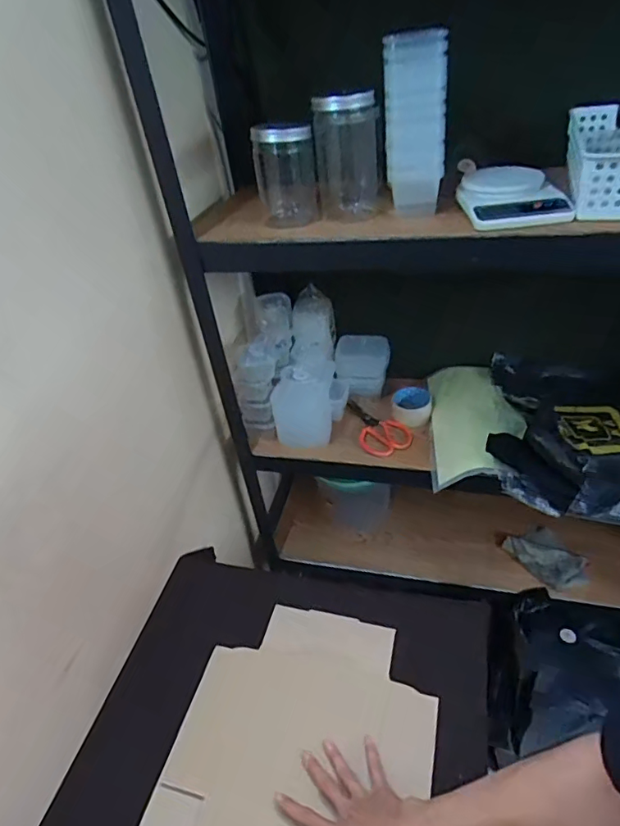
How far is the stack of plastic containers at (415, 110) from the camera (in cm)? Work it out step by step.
Edge pixels: (415, 31), (415, 215)
True span ≈ 25.6 cm
Span in the image = 215 − 31 = 184 px
Focal length ≈ 510 px
Distance = focal length × true span ÷ span in the image = 510 × 25.6 ÷ 184 = 71.0 cm
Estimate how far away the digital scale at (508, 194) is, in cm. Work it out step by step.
Edge pixels: (458, 205), (566, 196)
True span ≈ 15.1 cm
Span in the image = √((566 − 458)² + (205 − 196)²) = 108 px
Distance = focal length × true span ÷ span in the image = 510 × 15.1 ÷ 108 = 71.3 cm
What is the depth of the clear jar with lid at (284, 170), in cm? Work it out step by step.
Edge pixels: (280, 124), (290, 227)
True span ≈ 15.9 cm
Span in the image = √((290 − 280)² + (227 − 124)²) = 103 px
Distance = focal length × true span ÷ span in the image = 510 × 15.9 ÷ 103 = 78.7 cm
